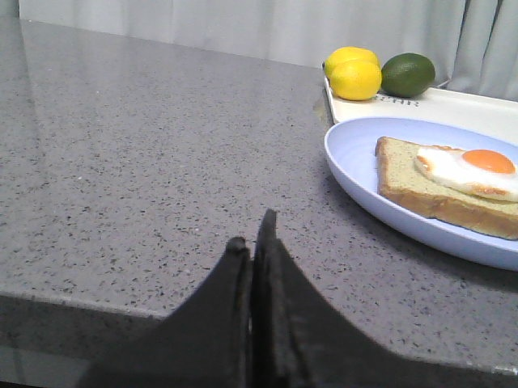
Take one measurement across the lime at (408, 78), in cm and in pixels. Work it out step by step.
Actual size: about 6.5 cm
Opposite edges: (408, 52), (408, 97)
Size in pixels = 97 - 52 = 45 px
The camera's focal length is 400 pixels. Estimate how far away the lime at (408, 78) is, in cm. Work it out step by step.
Depth = focal length * actual size / size in pixels = 400 * 6.5 / 45 = 57.8 cm
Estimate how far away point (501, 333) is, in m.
0.205
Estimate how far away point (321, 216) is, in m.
0.283
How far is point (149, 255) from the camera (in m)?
0.221
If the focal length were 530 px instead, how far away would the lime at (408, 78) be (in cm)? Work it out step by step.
Depth = focal length * actual size / size in pixels = 530 * 6.5 / 45 = 76.6 cm
